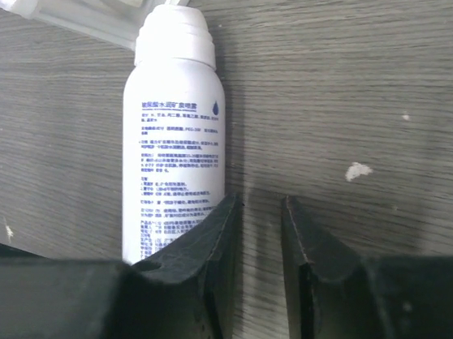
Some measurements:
How far left or right should I steer the arm to line up with the bottle located at (174, 100) in millimetres? Use signs: + is right.
-33
The bottle located at (174, 100) — depth in millimetres?
135
